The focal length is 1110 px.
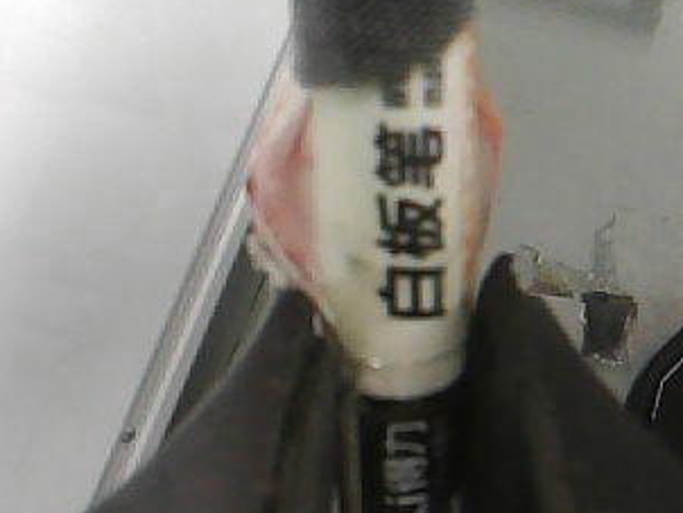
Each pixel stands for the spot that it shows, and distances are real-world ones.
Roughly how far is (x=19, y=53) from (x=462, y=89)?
291 millimetres

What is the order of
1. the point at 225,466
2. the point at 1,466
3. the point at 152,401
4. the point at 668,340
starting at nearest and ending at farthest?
1. the point at 225,466
2. the point at 1,466
3. the point at 152,401
4. the point at 668,340

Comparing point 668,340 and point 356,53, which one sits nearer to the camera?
point 356,53

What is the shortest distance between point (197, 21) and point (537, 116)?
883 millimetres

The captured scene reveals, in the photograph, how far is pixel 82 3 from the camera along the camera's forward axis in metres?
0.373

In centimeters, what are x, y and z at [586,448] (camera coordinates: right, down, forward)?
(1.9, 1.4, 8.6)

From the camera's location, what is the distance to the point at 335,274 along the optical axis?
0.110 meters

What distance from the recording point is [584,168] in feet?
3.991

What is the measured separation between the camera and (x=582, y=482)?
81 mm

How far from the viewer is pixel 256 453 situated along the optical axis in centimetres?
8.7

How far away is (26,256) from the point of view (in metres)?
0.373

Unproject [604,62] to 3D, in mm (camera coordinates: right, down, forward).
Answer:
(304, -223, 1250)

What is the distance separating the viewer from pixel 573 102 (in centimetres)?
124.1

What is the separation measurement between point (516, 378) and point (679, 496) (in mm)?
21

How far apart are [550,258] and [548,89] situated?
202mm

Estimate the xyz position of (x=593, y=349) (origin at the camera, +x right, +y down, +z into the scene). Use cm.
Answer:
(25.9, 9.5, 114.6)

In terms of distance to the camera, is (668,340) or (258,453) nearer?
(258,453)

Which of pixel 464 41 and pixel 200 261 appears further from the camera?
pixel 200 261

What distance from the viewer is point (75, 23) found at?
37.3cm

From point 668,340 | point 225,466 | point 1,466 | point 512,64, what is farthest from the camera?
point 512,64

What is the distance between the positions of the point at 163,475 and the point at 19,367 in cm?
30.7

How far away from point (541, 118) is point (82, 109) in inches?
36.36

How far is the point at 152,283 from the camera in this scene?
410 mm
